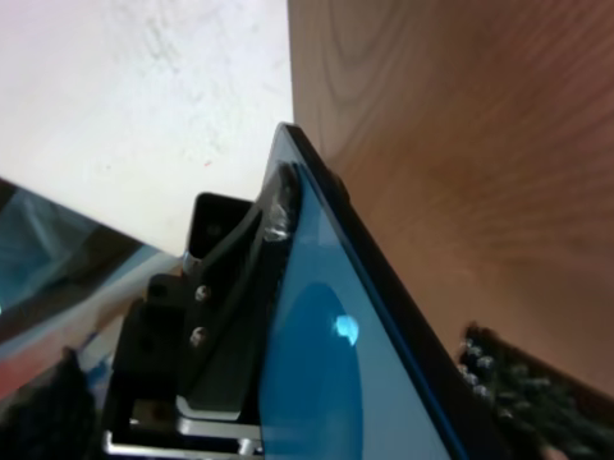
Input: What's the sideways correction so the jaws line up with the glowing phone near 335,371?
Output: Roughly 1.7 cm right.
